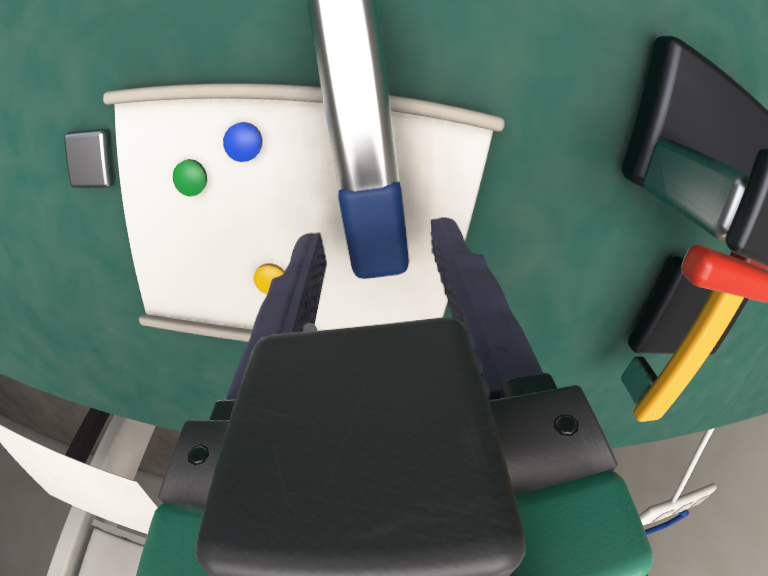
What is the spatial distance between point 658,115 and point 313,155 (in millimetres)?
199

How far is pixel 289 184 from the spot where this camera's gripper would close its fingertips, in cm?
6.4

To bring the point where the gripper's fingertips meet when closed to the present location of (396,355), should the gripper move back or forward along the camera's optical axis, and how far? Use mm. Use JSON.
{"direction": "back", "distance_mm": 122}

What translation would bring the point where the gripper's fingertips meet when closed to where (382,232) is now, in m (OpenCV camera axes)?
(0.002, -0.004, -0.002)

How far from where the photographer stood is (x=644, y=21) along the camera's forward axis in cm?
13.9

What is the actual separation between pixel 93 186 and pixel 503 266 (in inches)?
11.02

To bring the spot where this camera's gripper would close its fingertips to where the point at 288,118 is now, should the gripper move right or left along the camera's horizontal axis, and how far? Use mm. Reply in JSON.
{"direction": "left", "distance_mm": 46}

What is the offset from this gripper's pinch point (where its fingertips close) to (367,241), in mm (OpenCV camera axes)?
(-5, 0, 1)

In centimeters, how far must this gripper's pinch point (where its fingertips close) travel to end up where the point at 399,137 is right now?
5.8

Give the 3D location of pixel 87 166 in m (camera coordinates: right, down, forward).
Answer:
(-0.191, -0.078, 0.173)

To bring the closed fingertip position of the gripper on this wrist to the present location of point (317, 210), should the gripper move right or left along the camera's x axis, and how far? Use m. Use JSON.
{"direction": "left", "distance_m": 0.034}

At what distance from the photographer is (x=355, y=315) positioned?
240 mm

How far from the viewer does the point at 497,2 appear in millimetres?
144

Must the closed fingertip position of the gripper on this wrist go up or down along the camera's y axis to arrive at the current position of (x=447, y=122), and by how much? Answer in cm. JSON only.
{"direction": "up", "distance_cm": 6.4}

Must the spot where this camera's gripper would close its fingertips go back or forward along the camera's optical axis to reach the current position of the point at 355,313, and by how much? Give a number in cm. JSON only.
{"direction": "forward", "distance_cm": 7.2}

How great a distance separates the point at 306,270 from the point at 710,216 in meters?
0.182

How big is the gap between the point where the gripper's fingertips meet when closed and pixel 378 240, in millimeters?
1

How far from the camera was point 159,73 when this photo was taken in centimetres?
15.6

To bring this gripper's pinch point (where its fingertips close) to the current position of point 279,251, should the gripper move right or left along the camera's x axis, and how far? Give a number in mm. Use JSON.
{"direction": "left", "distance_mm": 60}

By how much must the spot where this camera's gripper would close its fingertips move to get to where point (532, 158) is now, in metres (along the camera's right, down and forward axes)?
(0.090, -0.054, 0.026)
